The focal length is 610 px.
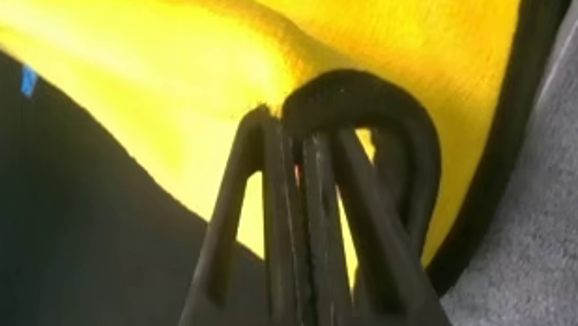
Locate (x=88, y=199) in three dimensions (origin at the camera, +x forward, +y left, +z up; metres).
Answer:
(0.328, 0.111, -0.020)

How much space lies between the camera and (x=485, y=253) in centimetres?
20.4

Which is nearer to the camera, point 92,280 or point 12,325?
point 92,280

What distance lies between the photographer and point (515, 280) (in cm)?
20.0

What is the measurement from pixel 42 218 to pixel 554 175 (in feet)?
0.925

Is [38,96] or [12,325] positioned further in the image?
[12,325]

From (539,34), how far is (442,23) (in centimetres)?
2.9

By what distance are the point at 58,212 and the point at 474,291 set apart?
238mm

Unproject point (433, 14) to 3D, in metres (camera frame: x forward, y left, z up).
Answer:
(0.202, -0.047, 0.049)

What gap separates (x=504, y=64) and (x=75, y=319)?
0.892 feet

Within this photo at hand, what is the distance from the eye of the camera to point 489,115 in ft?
0.644

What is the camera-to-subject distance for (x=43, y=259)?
0.356 m

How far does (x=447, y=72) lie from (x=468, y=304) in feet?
0.254

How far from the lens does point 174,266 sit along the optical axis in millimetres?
296

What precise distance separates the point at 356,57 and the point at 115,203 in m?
0.164

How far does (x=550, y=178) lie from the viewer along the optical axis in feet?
0.628

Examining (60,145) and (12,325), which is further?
(12,325)

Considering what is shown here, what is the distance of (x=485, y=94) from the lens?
0.196 m

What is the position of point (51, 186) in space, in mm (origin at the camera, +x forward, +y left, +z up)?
(346, 140, -14)

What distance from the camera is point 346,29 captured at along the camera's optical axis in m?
0.218

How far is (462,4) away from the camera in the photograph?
197 mm
